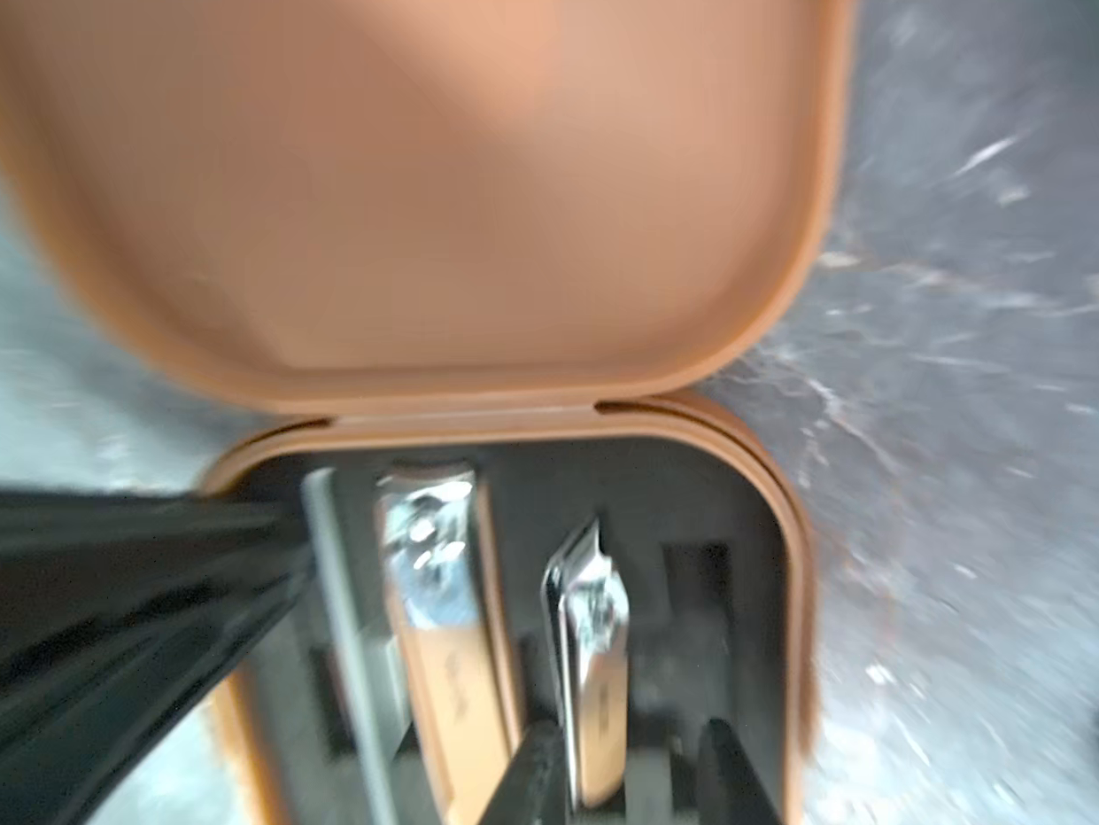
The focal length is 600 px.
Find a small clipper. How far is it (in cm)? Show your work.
Position in the image: (585, 595)
Edges: (576, 531), (611, 795)
Size in pixels = sqrt((611 - 576)**2 + (795 - 531)**2) = 266 px
Actual size ~ 5.6 cm
Depth = focal length * actual size / size in pixels = 600 * 5.6 / 266 = 12.6 cm
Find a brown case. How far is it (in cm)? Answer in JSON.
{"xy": [426, 174], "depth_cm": 9.9}
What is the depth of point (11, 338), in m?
0.112
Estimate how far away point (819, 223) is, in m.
0.099
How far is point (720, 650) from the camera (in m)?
0.118
